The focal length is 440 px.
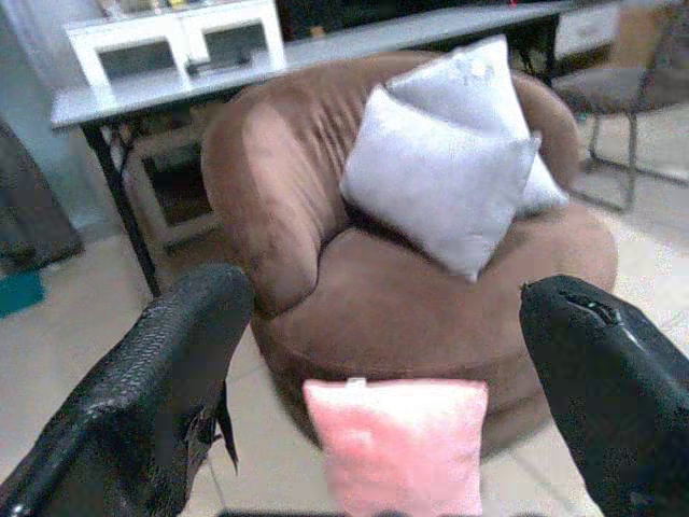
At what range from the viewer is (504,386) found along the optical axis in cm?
75.1

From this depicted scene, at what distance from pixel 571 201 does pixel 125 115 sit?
1044 mm

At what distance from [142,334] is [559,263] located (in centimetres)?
86.7

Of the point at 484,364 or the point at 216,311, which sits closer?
the point at 216,311

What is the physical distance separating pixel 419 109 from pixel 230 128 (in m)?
0.41

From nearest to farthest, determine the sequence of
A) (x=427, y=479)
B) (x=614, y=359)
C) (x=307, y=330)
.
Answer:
(x=614, y=359) → (x=427, y=479) → (x=307, y=330)

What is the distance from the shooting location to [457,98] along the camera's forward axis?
0.94m

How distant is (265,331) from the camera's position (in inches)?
33.50

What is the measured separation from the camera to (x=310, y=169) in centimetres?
97.4

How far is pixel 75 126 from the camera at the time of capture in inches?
37.56

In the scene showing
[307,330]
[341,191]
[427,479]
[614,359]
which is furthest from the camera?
[341,191]

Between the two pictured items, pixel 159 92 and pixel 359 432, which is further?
pixel 159 92

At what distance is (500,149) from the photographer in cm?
74.4

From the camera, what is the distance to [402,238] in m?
0.93

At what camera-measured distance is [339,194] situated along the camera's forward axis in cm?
101.4

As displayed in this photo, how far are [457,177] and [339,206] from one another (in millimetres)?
334

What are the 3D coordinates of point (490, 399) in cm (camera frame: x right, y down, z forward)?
(24.5, 24.3, 76.1)

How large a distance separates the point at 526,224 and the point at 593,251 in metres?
0.14

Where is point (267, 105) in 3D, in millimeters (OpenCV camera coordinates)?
(-178, -336, 962)

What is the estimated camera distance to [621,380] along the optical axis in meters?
0.07

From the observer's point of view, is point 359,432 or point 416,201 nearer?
point 359,432

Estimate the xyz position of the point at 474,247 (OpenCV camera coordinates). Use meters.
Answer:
(0.217, -0.020, 0.763)

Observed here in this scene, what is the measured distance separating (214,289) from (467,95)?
95.9 cm
